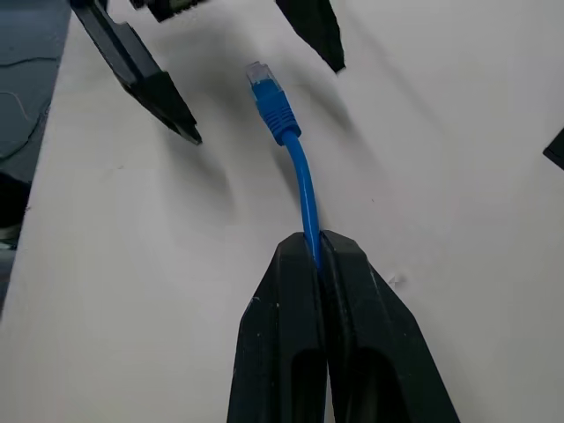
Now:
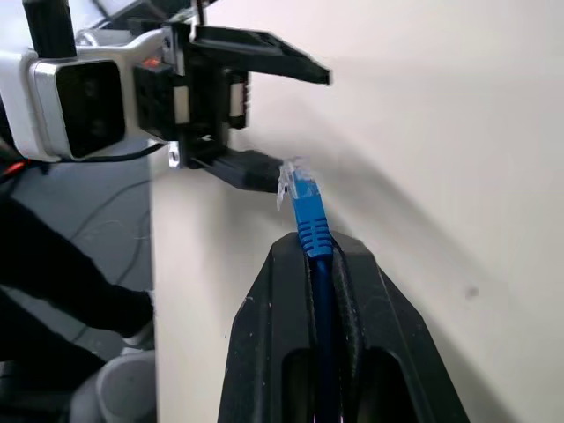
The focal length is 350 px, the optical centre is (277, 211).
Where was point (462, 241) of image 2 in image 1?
[407, 230]
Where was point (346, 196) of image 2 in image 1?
hidden
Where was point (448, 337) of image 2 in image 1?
hidden
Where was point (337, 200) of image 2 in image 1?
hidden
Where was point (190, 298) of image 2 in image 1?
[84, 205]
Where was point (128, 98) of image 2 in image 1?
out of view
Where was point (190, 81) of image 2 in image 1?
out of view
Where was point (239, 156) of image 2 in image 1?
moved
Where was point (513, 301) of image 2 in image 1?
[438, 303]
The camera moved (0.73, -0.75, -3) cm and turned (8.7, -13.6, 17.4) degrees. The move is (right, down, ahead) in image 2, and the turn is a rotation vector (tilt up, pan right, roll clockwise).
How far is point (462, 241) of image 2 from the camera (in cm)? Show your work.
Same point in image 1: (407, 230)
Lens distortion: small
Without the rotation = (407, 230) rotated by (-8.7, 13.6, -17.4) degrees = (522, 230)
Disparity in x = 522 - 462 = 60 px
Pixels from centre = 522 - 277 = 245 px
Depth = (focal length * move right - pixels from centre * move ahead) / disparity = (350 * 0.73 - 245 * (-3)) / 60 = (255.5 - (-735)) / 60 = 990.5 / 60 = 16.5 cm
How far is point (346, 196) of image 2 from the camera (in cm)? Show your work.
Same point in image 1: hidden, so can't triangulate
Depth: about 21.6 cm
